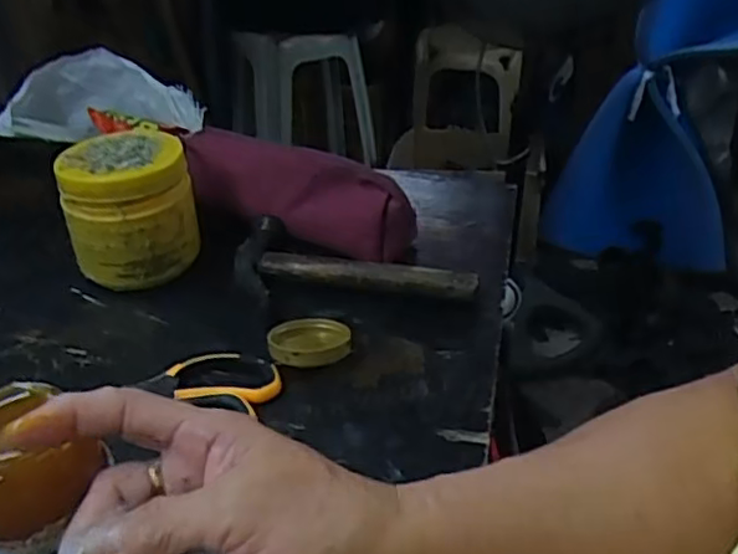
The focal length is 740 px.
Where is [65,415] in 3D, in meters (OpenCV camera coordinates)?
(-0.116, 0.053, 0.284)

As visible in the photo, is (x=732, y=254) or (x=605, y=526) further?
(x=732, y=254)

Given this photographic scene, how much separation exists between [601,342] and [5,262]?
4.267 ft

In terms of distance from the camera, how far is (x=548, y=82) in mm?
1348

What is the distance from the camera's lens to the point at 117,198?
531mm

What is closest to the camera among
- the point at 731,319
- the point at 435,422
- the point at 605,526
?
the point at 605,526

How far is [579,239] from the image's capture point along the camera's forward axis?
1.752 metres

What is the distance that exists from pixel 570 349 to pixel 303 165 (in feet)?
3.706

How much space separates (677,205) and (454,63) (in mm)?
683

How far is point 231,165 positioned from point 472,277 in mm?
235

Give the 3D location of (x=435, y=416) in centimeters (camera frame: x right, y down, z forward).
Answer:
(4.2, 8.7, 46.3)

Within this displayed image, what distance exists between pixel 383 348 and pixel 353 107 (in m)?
1.795

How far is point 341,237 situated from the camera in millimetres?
602

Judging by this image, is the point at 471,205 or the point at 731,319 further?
the point at 731,319

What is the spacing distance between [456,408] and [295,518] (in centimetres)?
22.0

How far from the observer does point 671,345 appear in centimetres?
161.7

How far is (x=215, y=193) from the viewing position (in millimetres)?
632

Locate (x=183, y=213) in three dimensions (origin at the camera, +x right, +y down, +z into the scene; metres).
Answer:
(-0.142, -0.049, 0.566)

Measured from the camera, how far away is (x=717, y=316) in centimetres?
165.1

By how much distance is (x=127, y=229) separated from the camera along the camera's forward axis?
0.542 m

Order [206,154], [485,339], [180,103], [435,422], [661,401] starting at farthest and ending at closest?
1. [180,103]
2. [206,154]
3. [485,339]
4. [435,422]
5. [661,401]

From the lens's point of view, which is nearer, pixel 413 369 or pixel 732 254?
pixel 413 369

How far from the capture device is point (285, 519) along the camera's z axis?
0.868ft
